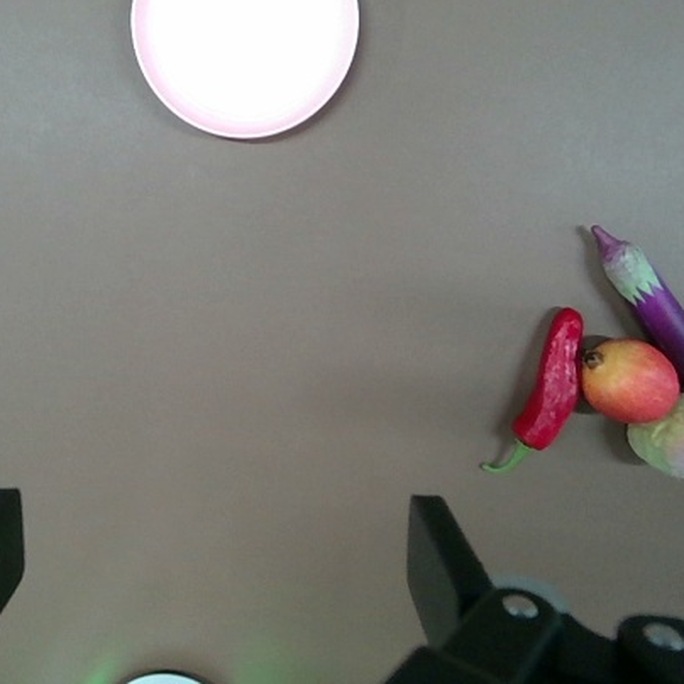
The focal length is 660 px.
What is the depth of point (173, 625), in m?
0.688
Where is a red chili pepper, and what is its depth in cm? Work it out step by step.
Pixel: (554, 395)
Opposite edges: (512, 468), (583, 323)
Span in the image = sqrt((583 - 512)**2 + (468 - 323)**2) = 161 px
Physical span ~ 15.9 cm
Depth = focal length * physical span / span in the image = 660 * 15.9 / 161 = 65.2 cm
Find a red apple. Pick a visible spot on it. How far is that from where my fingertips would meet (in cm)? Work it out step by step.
Where the fingertips would meet: at (216, 533), depth ~ 16.4 cm
Red apple: at (630, 383), depth ~ 56.9 cm
Ahead = object depth - fingertip depth = 56.9 - 16.4 = 40.5 cm
Right of the fingertips ~ 33.6 cm
Down from the fingertips ~ 2.4 cm
Total distance = sqrt(ahead**2 + right**2 + down**2) = sqrt(40.5**2 + 33.6**2 + 2.4**2) = 52.7 cm
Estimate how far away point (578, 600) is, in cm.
67.2
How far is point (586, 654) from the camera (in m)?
0.100
